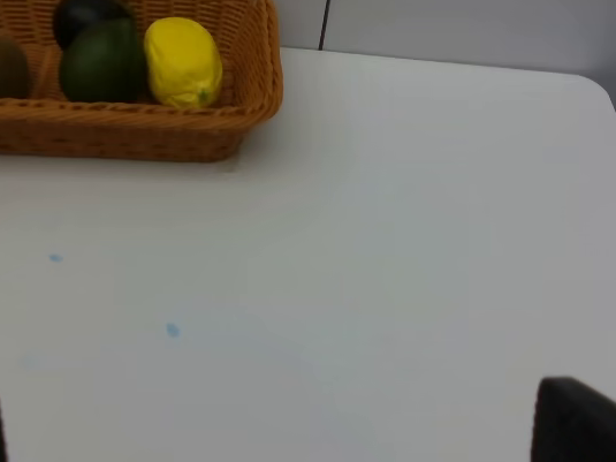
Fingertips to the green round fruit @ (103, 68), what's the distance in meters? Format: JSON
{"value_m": 0.449}
